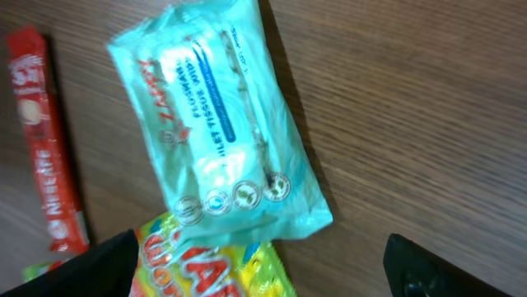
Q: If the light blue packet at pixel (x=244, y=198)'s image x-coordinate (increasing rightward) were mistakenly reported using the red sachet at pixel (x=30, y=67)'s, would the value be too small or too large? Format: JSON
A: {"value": "too small"}
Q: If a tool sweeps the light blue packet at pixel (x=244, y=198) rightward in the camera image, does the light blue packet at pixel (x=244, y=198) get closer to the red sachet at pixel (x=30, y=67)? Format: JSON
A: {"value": "no"}
